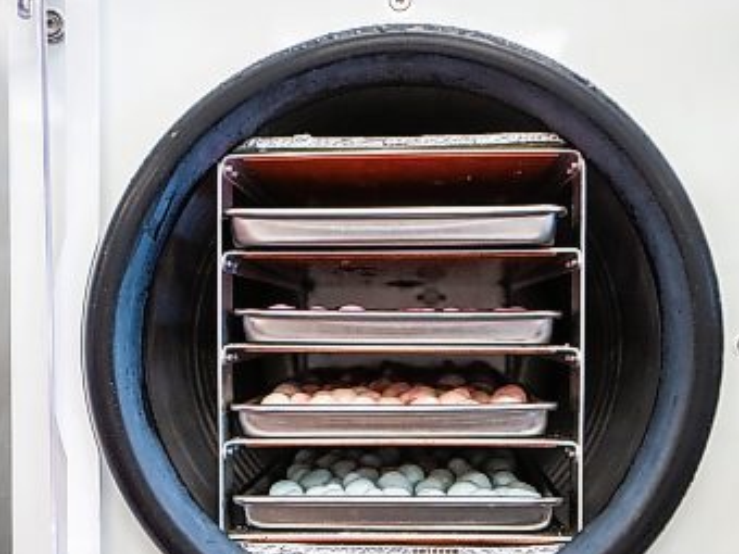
the empty tray seen at (396, 227) camera depth: 64.6 cm.
range to the black rubber door gasket: 60.2 cm.
estimated depth of the spot at pixel (433, 533): 66.1 cm.
